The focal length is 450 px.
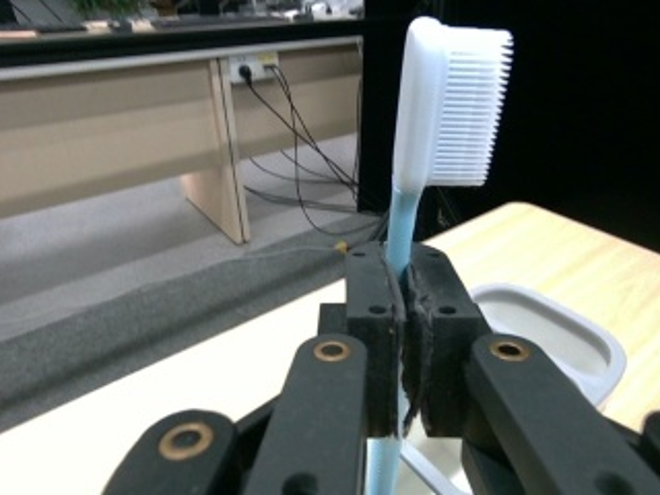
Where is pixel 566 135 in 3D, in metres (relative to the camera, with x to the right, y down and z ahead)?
(0.579, -0.276, 1.060)

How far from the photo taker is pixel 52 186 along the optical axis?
49.29 inches

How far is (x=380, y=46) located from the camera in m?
1.22

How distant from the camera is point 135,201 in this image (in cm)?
203.9

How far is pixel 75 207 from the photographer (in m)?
2.02

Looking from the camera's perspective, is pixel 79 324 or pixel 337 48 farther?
pixel 337 48

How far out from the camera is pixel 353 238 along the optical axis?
5.623 feet

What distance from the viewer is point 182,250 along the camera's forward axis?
1.69 metres

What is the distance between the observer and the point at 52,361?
1239mm

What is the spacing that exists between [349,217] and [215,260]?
56.6cm

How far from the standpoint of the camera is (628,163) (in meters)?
0.97

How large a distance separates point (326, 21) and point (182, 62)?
491mm

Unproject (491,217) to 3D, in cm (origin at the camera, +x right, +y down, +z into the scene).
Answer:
(19.6, -3.6, 52.9)

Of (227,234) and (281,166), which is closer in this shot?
(227,234)

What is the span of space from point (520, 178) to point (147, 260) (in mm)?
1276

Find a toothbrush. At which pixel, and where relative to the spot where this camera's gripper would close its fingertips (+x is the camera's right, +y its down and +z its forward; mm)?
(450, 97), offset (6, -35, -31)

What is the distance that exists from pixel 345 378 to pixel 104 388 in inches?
12.50

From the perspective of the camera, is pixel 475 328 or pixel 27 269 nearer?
pixel 475 328
